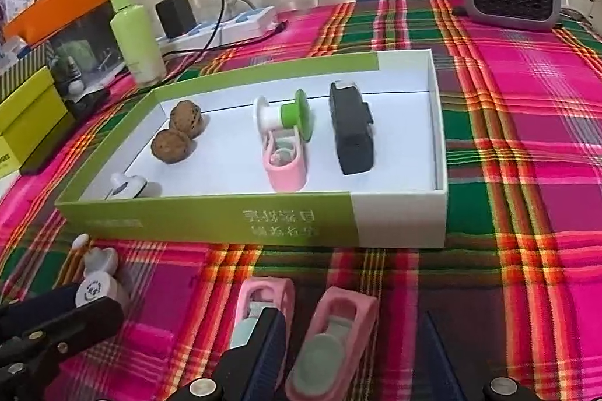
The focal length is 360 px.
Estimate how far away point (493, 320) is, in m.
0.13
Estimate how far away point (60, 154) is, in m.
0.32
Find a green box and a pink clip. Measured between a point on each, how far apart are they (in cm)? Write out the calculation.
Green box: at (212, 219), depth ≈ 16.2 cm
Pink clip: at (331, 355), depth ≈ 11.2 cm
Difference across the image ≈ 7.4 cm
Depth difference = 16.2 - 11.2 = 5.0 cm
Distance = √(difference across the image² + depth difference²) = √(7.4² + 5.0²) = 8.9 cm
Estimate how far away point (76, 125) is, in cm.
34.2
